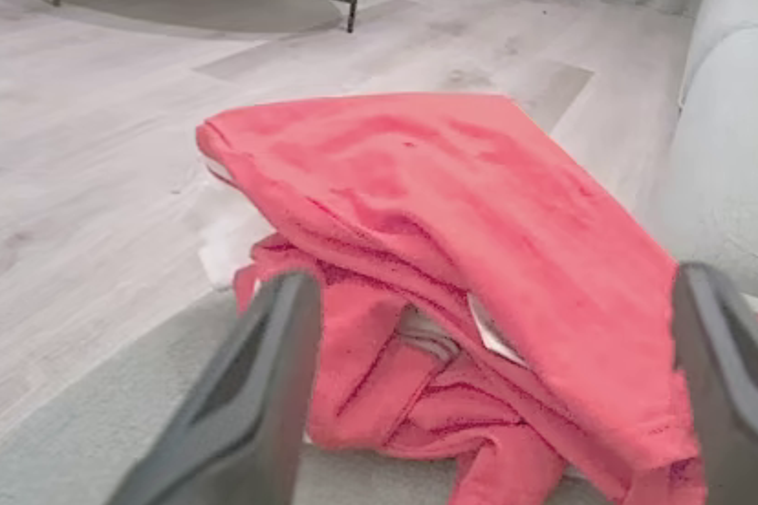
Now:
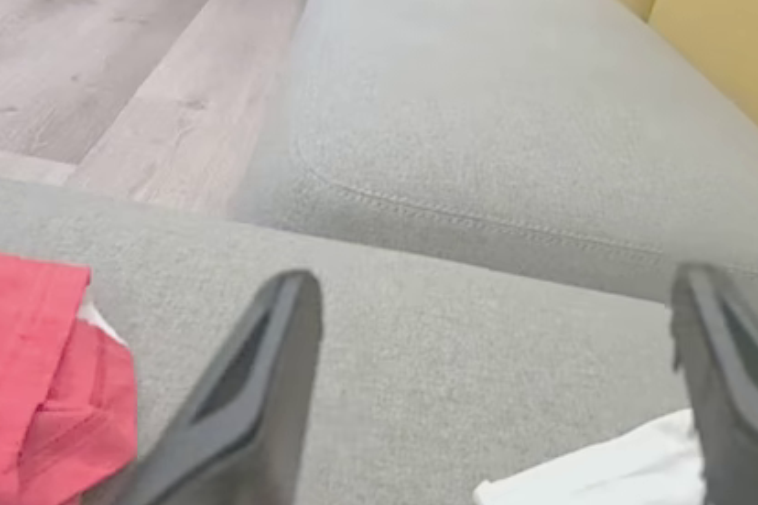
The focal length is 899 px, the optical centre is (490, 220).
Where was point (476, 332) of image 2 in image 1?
out of view
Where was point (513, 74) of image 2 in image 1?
out of view
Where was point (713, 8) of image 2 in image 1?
out of view
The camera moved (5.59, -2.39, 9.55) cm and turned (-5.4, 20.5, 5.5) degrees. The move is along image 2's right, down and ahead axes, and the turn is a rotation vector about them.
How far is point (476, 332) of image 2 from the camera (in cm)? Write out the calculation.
Match in image 1: out of view, so can't triangulate
Estimated depth ≈ 42.2 cm
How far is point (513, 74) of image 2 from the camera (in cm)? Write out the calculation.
Match in image 1: out of view, so can't triangulate
Estimated depth ≈ 88.9 cm
